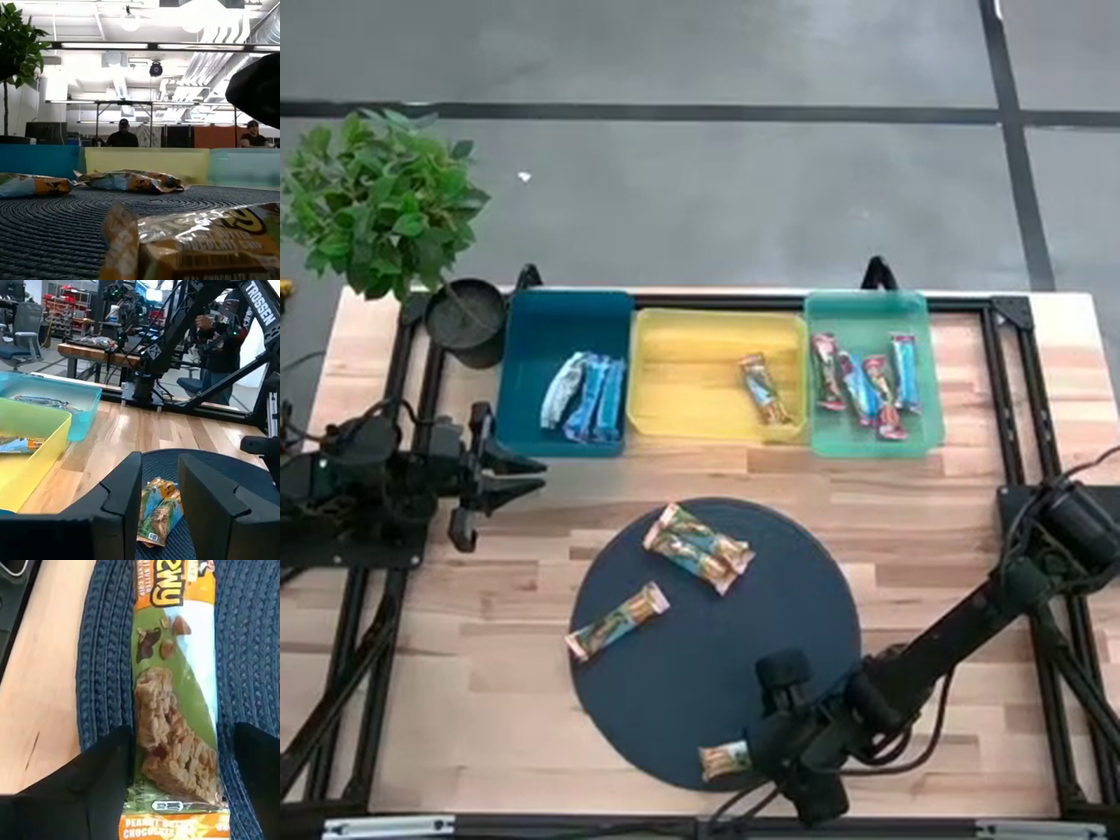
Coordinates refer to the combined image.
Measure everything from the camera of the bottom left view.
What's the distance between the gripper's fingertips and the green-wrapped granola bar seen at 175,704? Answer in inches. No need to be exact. 1 inch
